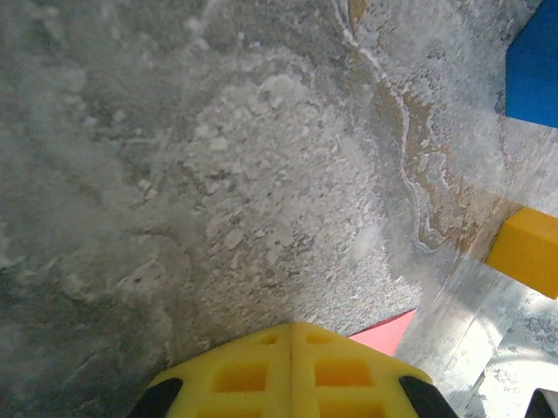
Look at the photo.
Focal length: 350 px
What is the distance between the camera and the surface at <476, 33> (centimetres)? No need to be exact. Write numbers in words. Nine centimetres.
In the actual world, the surface at <163, 295> is how far from the surface at <233, 206> (centimetres)? No need to be exact. Write numbers in words. Two centimetres.
Let me know the depth of the surface at <290, 206>. Use centimetres. No need to be exact. Write numbers in words. Seven centimetres.
